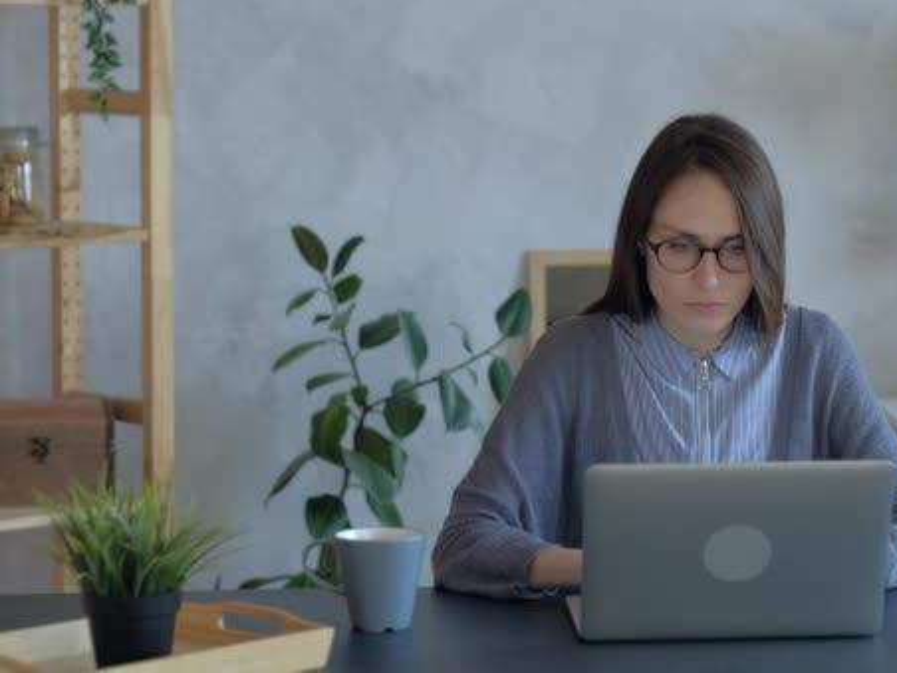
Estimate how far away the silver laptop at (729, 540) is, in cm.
216.0
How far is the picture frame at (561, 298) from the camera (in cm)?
446.9
